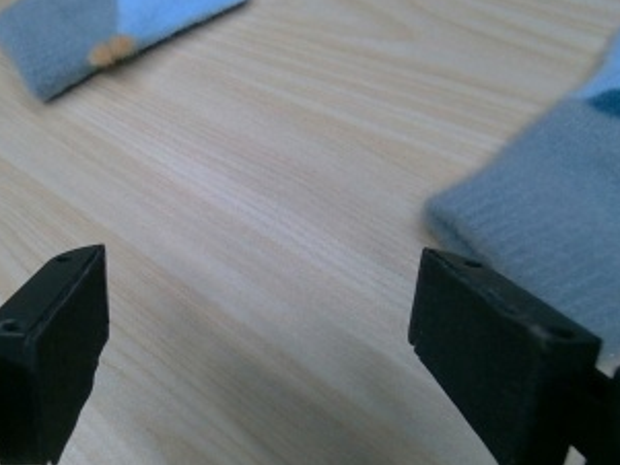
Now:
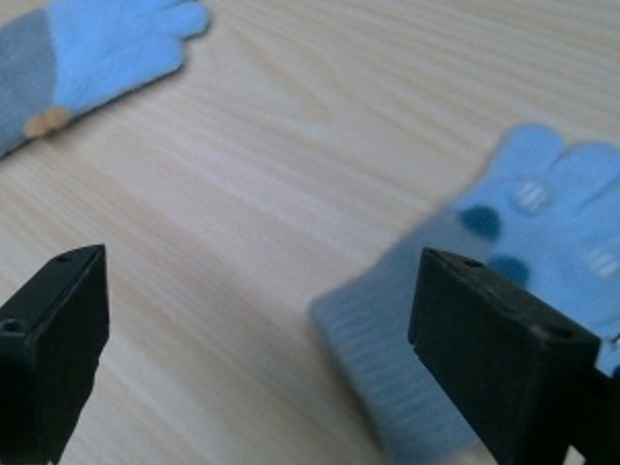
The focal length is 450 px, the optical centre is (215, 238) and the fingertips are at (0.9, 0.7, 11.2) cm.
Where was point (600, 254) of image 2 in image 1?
out of view
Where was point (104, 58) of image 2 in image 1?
out of view
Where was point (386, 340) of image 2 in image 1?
[530, 224]
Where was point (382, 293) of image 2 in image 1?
[513, 179]
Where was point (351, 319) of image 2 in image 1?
[483, 207]
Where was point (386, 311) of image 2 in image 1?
[522, 197]
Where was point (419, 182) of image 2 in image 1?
[522, 86]
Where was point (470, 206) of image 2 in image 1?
[599, 92]
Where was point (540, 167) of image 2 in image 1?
out of view
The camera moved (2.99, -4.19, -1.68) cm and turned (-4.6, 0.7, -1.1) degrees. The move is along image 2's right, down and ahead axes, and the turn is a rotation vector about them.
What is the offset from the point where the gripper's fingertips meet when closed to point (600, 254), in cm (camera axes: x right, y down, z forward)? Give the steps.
In image 1: out of view, so can't triangulate
Depth by eye ≈ 13.9 cm
Right of the camera = (x − centre x) × depth / focal length = (600 − 215) × 13.9 / 450 = 11.9 cm
Down from the camera = (y − centre y) × depth / focal length = (254 − 238) × 13.9 / 450 = 0.5 cm
From the fingertips = (right, down, depth) − fingertips = (11.9, 0.5, 13.9) − (0.9, 0.7, 11.2) = (11.0, -0.2, 2.7) cm
If I closed now, would that point be between the fingertips? no
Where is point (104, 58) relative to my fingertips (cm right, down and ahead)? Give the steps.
In image 1: out of view, so can't triangulate
Depth by eye ≈ 20.3 cm
Right of the camera = (x − centre x) × depth / focal length = (104 − 215) × 20.3 / 450 = -5.0 cm
Down from the camera = (y − centre y) × depth / focal length = (58 − 238) × 20.3 / 450 = -8.1 cm
From the fingertips = (right, down, depth) − fingertips = (-5.0, -8.1, 20.3) − (0.9, 0.7, 11.2) = (-5.9, -8.8, 9.1) cm
If I closed now, would that point be between the fingertips? no
